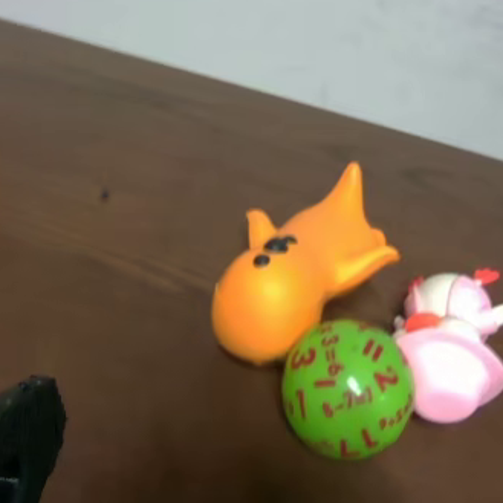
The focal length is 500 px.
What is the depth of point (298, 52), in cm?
57.1
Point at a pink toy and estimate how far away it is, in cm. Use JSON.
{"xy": [460, 373], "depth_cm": 25.5}
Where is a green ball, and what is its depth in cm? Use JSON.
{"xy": [349, 390], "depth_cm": 21.8}
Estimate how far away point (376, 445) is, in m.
0.23
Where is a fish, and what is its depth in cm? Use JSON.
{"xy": [311, 257], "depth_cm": 27.2}
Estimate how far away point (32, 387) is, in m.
0.09
